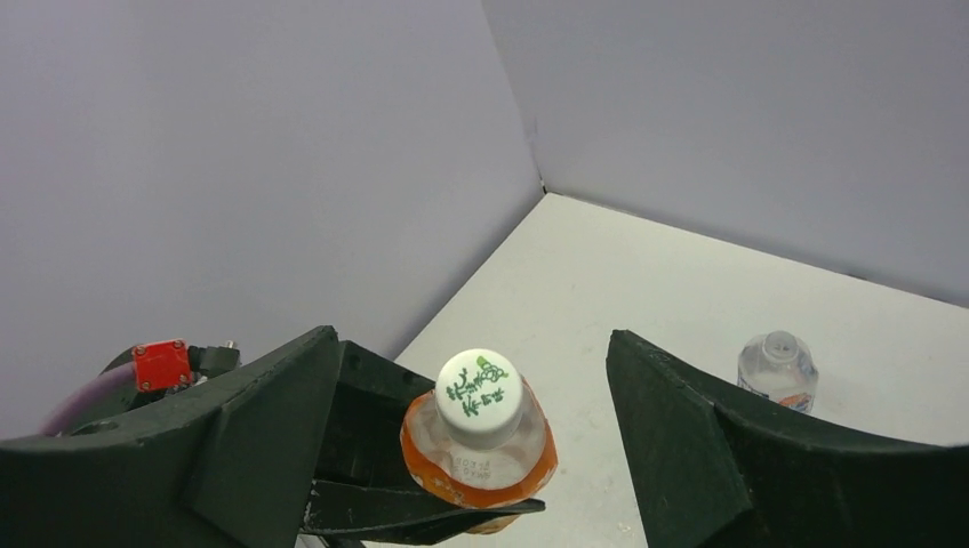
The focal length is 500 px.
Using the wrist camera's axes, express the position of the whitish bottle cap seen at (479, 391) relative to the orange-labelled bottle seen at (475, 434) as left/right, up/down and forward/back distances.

Right by 0.1 cm, up by 1.4 cm, forward by 0.2 cm

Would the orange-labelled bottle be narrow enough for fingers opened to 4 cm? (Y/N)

N

